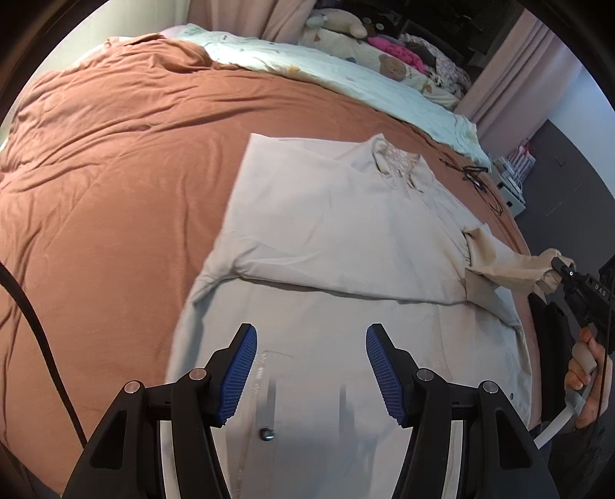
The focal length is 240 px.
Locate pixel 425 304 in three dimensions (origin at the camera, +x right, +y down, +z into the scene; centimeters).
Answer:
(16.8, 5.7, 31.2)

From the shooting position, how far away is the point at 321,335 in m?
0.239

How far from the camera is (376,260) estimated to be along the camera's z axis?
1.037ft

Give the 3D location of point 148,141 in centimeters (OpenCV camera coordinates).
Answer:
(-28.8, -22.3, 30.4)

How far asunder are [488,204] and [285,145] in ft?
2.376

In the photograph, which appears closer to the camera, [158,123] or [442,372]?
[442,372]

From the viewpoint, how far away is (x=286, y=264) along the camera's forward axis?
10.17 inches

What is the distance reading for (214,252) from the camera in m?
0.237

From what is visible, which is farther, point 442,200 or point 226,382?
point 442,200

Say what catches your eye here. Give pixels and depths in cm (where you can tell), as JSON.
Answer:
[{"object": "pale mint quilt", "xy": [346, 77], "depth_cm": 68.3}, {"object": "bed", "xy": [115, 184], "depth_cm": 24.4}, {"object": "black cable", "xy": [477, 179]}, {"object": "small metal snap", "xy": [266, 435], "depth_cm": 16.7}, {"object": "large beige jacket", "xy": [327, 230], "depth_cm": 31.3}]

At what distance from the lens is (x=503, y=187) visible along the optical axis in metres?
1.105

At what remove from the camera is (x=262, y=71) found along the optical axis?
56.9cm

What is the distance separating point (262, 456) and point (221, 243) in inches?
8.61

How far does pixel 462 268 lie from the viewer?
1.206 ft

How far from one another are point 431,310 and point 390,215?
6.65 inches

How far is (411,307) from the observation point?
11.82 inches

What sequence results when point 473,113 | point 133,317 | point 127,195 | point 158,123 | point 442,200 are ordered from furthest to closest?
point 473,113 > point 442,200 > point 158,123 > point 127,195 > point 133,317

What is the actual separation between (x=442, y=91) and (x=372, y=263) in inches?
62.94
